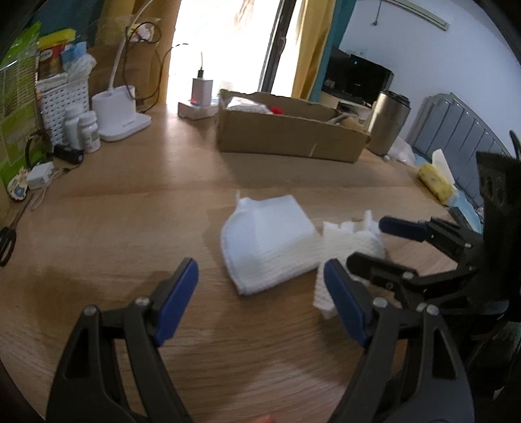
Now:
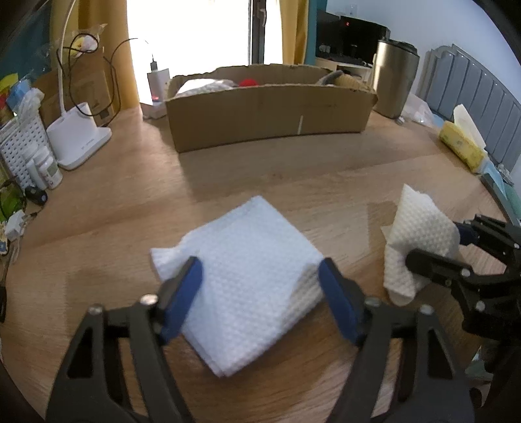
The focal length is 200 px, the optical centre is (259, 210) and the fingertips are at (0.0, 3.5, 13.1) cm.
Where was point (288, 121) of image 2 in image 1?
[305, 146]
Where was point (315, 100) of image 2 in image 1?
[326, 134]
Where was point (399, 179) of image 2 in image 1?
[378, 199]
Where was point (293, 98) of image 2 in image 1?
[313, 131]
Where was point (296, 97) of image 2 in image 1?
[314, 129]
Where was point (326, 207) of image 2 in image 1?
[327, 206]
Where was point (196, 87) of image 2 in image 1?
[243, 104]
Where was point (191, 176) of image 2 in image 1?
[233, 170]
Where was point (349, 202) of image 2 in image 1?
[343, 207]
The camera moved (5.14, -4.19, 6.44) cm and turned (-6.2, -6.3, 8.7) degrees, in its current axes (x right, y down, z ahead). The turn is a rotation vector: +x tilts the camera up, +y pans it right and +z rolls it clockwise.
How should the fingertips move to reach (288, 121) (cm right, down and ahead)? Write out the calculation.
In image 1: (305, 146)
Lens distortion: small
With the camera's turn undone = (305, 146) rotated by (6.2, 6.3, -8.7) degrees = (319, 110)
Disparity in x = 319 - 288 = 31 px
Pixels from centre = 319 - 259 = 60 px
Depth = (focal length * move right - pixels from centre * move ahead) / disparity = (200 * 5.14 - 60 * 6.44) / 31 = (1028 - 386.4) / 31 = 641.6 / 31 = 20.7 cm
Right of the camera: about 3.4 cm
Down from the camera: about -10.0 cm
From the fingertips = (right, down, depth) - fingertips = (3.4, -10.0, 20.7) - (0.0, 3.5, 13.1) = (3.4, -13.5, 7.6) cm
Would closing now pinch that exact spot? no
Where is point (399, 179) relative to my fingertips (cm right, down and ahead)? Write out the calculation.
In image 1: (378, 199)
Lens distortion: noticeable, but triangulation still works here
With the camera's turn undone = (378, 199) rotated by (6.2, 6.3, -8.7) degrees = (407, 154)
Disparity in y = 154 - 179 = -25 px
Pixels from centre = 154 - 210 = -56 px
Depth = (focal length * move down - pixels from centre * move ahead) / disparity = (200 * (-4.19) - (-56) * 6.44) / (-25) = (-838 - (-360.64)) / (-25) = -477.36 / (-25) = 19.1 cm
Right of the camera: about 16.4 cm
Down from the camera: about -3.6 cm
From the fingertips = (right, down, depth) - fingertips = (16.4, -3.6, 19.1) - (0.0, 3.5, 13.1) = (16.4, -7.1, 6.0) cm
Would closing now pinch that exact spot? no
